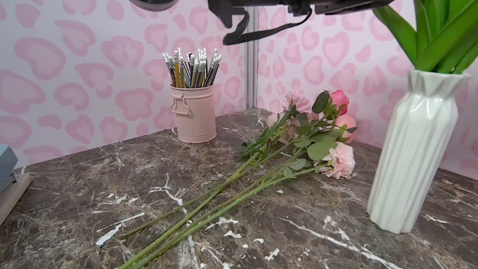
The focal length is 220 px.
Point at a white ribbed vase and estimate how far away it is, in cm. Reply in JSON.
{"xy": [416, 148], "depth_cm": 23.7}
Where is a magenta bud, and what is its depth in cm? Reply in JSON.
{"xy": [340, 100], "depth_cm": 48.4}
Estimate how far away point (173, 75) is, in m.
0.444
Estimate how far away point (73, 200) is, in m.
0.331
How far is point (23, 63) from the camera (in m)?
0.424
